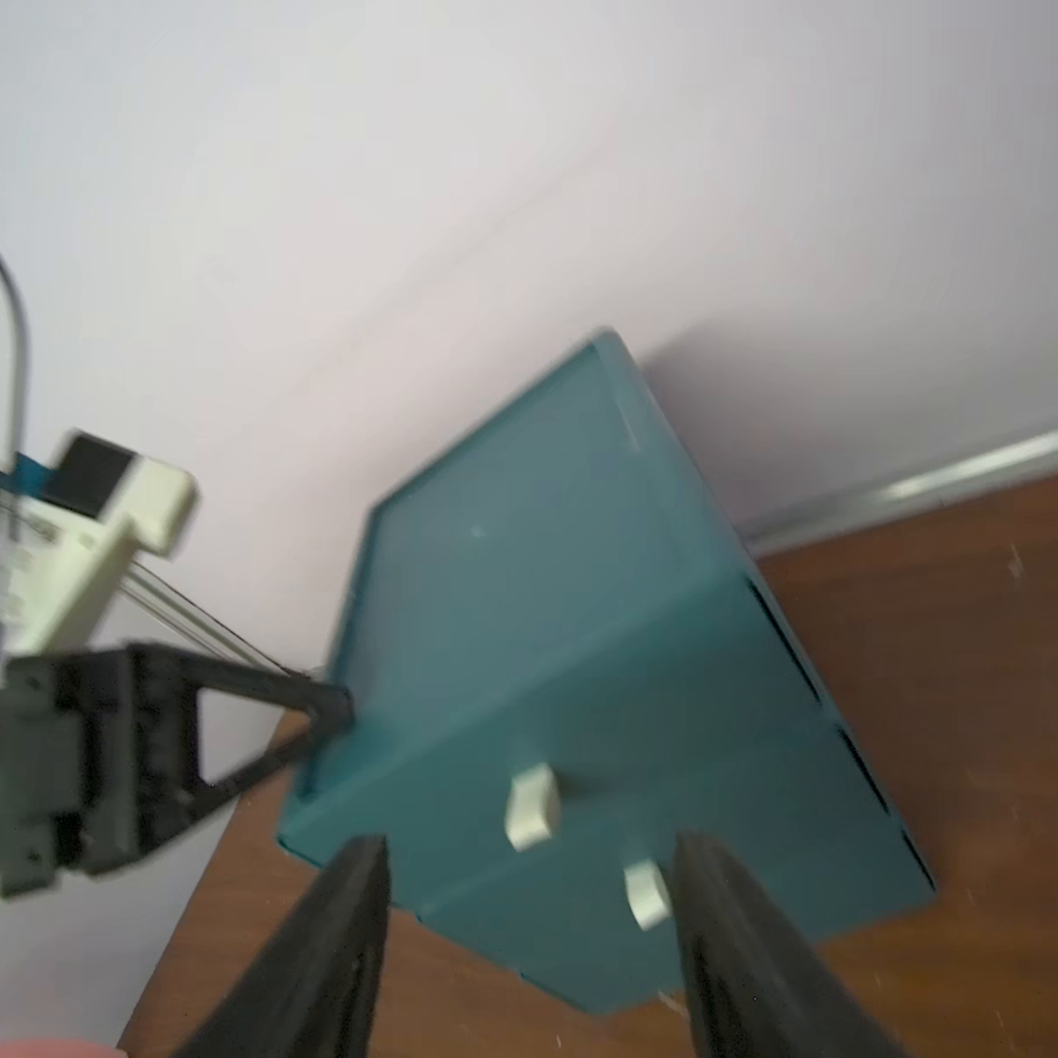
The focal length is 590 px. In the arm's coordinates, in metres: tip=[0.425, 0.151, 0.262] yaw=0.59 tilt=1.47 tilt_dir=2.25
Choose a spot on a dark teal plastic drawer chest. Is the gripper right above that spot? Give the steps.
Dark teal plastic drawer chest: pixel (562, 629)
Where the gripper would land: below the picture
Error right in the picture ≈ -0.004 m
Error up in the picture ≈ 0.082 m
Picture right, in the arm's axes = (cos(yaw), sin(yaw)) = (cos(0.59), sin(0.59)) = (0.831, 0.556)
Picture up, in the arm's axes = (-sin(yaw), cos(yaw)) = (-0.556, 0.831)
Move = error right × picture right + error up × picture up = -0.004 × (0.831, 0.556) + 0.082 × (-0.556, 0.831) = (-0.049, 0.066) m
Goal = tip + move = (0.425, 0.151) + (-0.049, 0.066) = (0.376, 0.217) m
Length of the move = √((-0.049)² + 0.066²) = 0.082 m
Lined up (within 0.02 m)? 0.082 ≥ 0.02, so no
